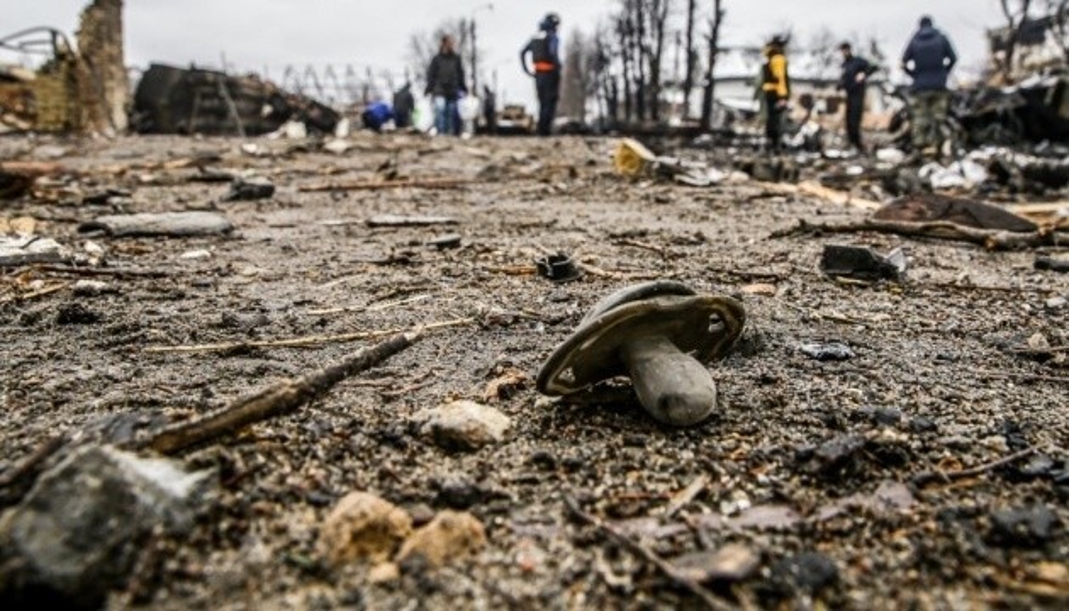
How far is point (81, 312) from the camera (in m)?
2.22
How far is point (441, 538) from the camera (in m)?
1.03
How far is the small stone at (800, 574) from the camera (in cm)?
97.7
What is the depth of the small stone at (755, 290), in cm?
276.8
